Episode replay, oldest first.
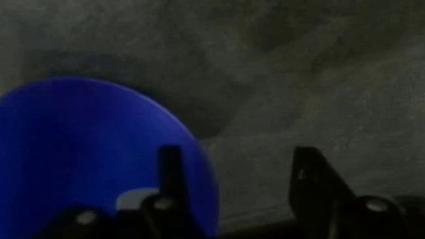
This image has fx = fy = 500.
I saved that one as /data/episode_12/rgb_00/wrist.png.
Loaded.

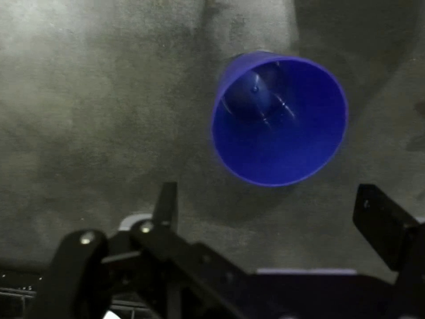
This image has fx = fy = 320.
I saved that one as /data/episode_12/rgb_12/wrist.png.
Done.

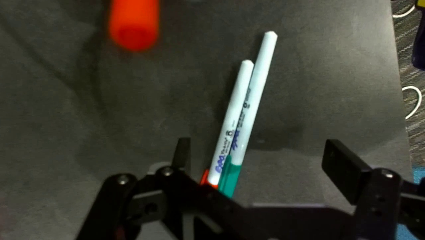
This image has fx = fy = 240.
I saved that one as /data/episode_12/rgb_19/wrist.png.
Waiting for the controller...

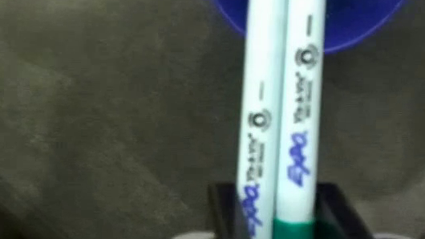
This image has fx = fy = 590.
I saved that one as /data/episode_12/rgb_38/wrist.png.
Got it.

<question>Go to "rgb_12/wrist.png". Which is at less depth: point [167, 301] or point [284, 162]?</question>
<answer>point [167, 301]</answer>
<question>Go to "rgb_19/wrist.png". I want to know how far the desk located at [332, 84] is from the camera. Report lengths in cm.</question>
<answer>16.6</answer>
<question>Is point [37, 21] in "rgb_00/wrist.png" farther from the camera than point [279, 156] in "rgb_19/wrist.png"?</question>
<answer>no</answer>
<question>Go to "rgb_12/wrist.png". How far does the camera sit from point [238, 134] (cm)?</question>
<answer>26.5</answer>
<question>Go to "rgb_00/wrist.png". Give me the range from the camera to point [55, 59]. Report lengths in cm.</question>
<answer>17.0</answer>
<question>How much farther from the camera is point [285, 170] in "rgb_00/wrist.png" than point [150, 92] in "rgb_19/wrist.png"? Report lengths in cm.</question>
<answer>6.2</answer>
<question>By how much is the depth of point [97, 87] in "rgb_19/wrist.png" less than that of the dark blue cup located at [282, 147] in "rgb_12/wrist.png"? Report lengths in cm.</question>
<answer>7.2</answer>
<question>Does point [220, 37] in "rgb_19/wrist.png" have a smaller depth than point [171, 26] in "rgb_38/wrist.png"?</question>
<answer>yes</answer>
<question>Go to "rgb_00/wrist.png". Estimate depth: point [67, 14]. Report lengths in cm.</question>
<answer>15.9</answer>
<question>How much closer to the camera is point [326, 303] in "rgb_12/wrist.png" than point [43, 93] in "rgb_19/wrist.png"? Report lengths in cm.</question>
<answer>9.0</answer>
